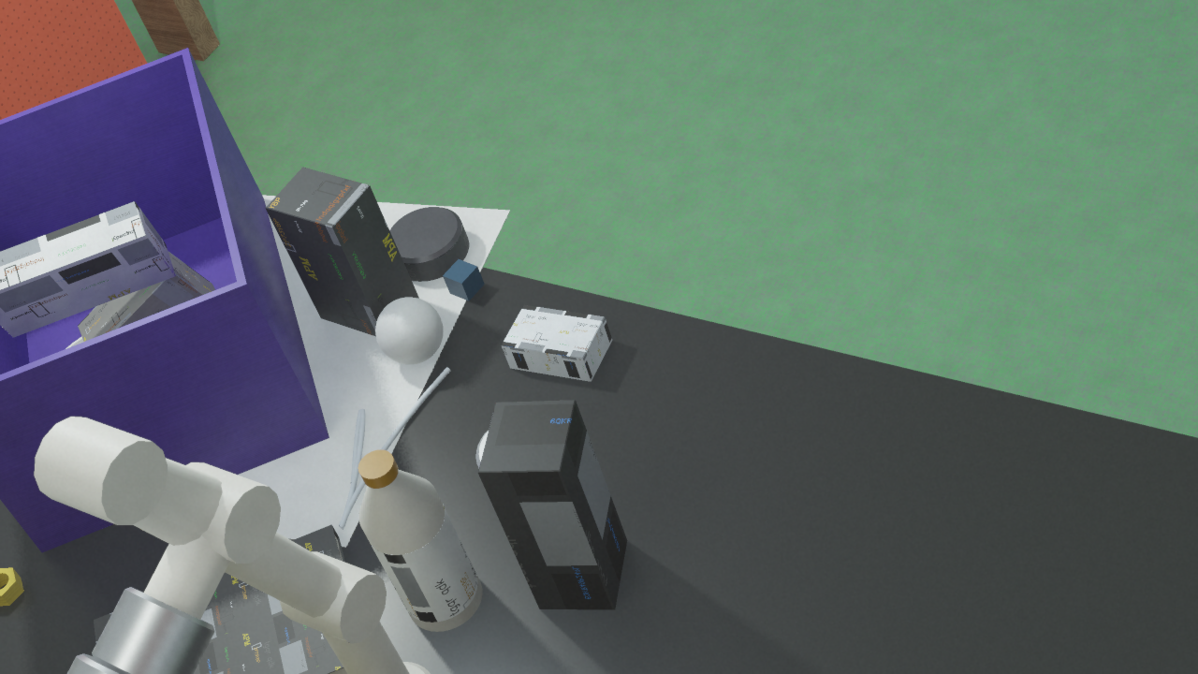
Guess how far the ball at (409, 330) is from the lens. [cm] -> Depth: 171 cm.
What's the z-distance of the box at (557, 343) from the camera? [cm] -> About 169 cm.
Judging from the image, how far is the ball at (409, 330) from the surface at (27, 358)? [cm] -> approx 47 cm
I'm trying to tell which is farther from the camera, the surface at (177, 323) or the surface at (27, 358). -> That would be the surface at (27, 358).
